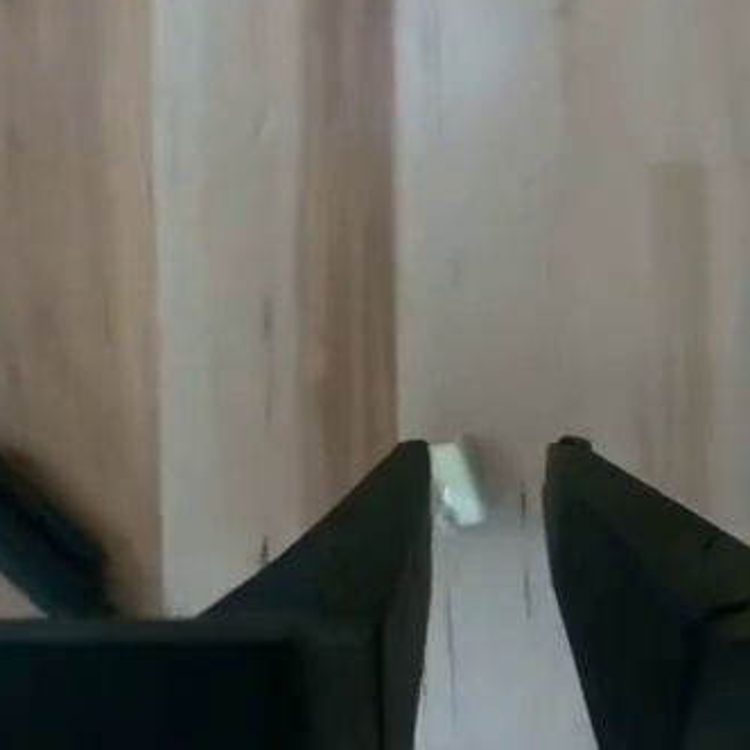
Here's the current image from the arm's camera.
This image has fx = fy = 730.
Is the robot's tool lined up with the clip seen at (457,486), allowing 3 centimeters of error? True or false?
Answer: True.
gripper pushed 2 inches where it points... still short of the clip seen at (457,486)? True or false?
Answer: False.
